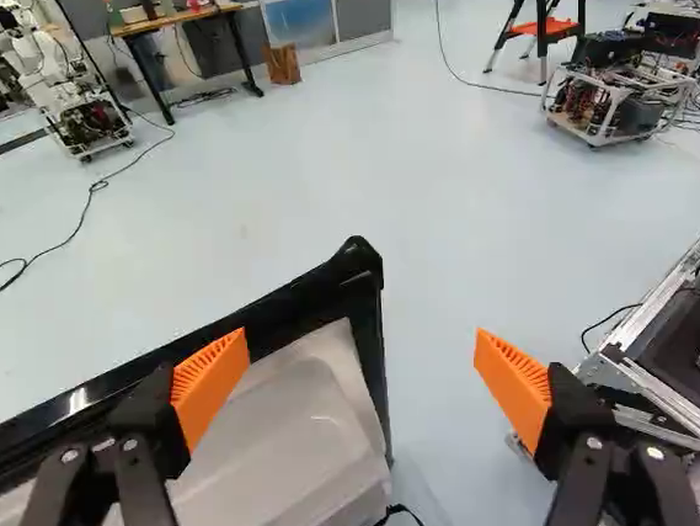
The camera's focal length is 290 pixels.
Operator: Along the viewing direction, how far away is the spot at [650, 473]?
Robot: ~8.4cm
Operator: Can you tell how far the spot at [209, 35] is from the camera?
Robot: ~301.2cm
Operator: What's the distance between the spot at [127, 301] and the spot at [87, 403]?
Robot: ~149.4cm
